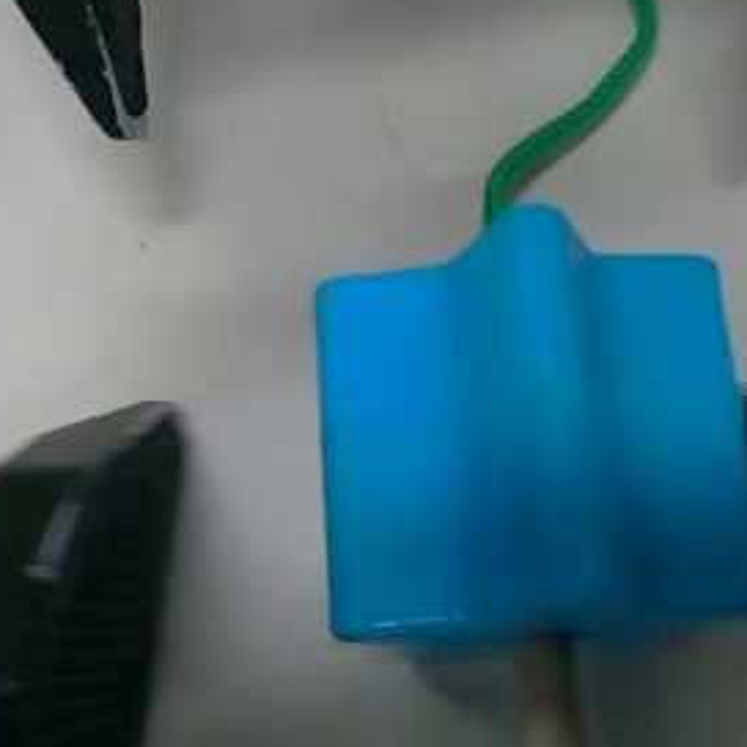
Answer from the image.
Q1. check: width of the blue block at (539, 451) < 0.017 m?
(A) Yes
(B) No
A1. B

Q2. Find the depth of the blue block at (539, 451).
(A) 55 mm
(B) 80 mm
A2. B

